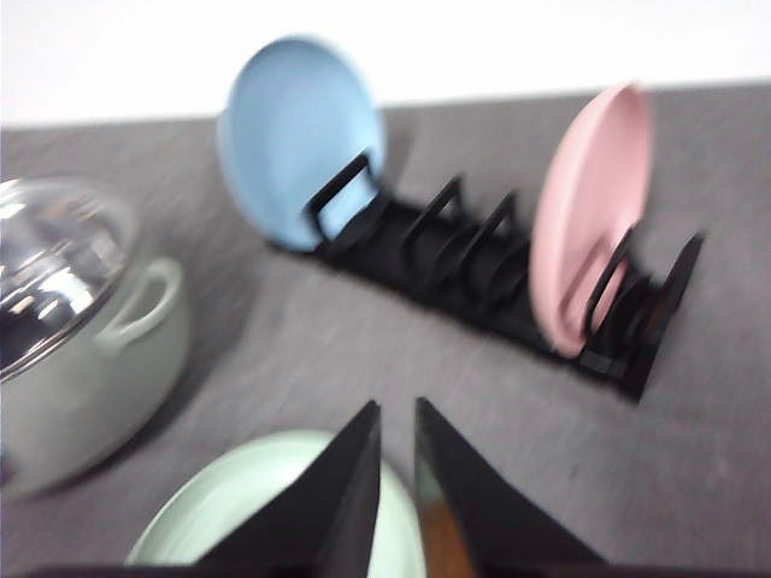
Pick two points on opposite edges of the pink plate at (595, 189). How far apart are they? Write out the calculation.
Physical size: about 18.7 cm
Edges: (547, 337), (631, 85)
Apparent size = sqrt((631 - 547)^2 + (337 - 85)^2) = 266 px
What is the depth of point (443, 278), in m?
0.522
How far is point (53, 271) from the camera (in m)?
0.497
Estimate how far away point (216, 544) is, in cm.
6.9
